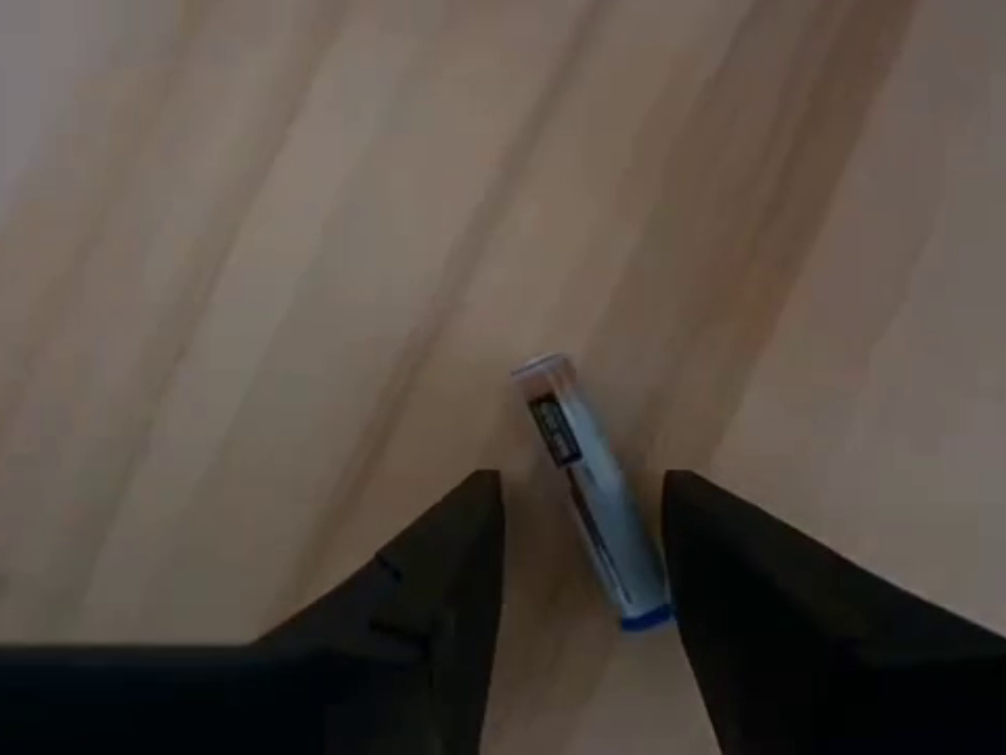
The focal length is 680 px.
the silvery battery span ... 4 cm
camera depth of the silvery battery ... 10 cm
